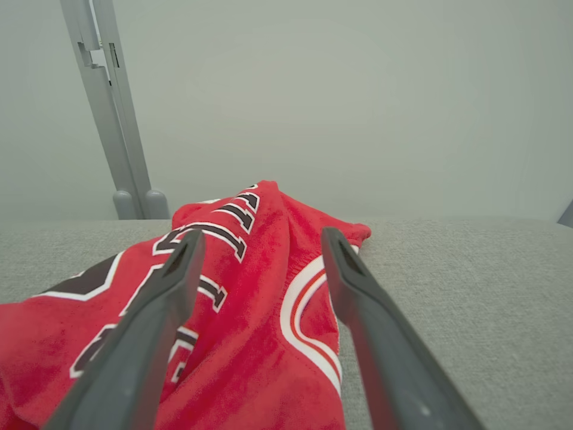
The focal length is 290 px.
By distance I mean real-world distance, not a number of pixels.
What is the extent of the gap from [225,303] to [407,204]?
574mm

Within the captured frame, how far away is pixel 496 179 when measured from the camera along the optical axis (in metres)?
0.643

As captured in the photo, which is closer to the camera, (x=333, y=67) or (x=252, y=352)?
(x=252, y=352)

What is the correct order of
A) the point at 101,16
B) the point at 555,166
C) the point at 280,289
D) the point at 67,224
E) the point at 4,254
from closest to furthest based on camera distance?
the point at 280,289 < the point at 4,254 < the point at 67,224 < the point at 101,16 < the point at 555,166

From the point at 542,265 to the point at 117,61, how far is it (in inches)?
22.90

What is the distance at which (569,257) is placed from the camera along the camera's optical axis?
0.971 feet

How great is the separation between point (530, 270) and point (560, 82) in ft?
1.527

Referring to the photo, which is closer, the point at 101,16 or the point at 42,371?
the point at 42,371

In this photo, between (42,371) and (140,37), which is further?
(140,37)

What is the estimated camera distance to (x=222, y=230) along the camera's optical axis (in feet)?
0.545

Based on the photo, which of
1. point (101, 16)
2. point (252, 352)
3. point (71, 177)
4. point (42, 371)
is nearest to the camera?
point (42, 371)

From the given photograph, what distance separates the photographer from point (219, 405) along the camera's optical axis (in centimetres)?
11.9

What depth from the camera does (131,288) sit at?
0.133 metres

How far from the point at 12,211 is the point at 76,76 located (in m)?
0.353

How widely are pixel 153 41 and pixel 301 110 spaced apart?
25.4 centimetres

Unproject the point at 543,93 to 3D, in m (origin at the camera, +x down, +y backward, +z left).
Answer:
(-0.212, -0.545, -0.447)

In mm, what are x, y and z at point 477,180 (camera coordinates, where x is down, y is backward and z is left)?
(-70, -637, -385)

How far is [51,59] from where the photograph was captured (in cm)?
40.9

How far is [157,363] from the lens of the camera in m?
0.064

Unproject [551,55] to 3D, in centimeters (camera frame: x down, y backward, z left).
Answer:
(-26.2, -50.7, -43.4)

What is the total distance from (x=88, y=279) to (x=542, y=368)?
0.266 metres

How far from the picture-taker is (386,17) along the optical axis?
17.36 inches

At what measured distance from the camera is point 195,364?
0.415ft
